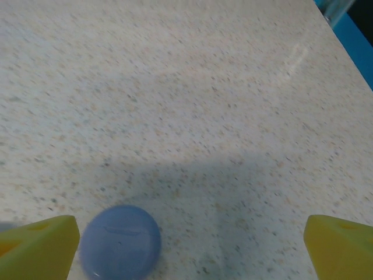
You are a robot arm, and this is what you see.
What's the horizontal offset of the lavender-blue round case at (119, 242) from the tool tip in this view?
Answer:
Left 4.2cm
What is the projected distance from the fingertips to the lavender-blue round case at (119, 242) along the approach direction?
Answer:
2.6cm
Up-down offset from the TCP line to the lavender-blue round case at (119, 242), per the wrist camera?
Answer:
Down 4.0cm
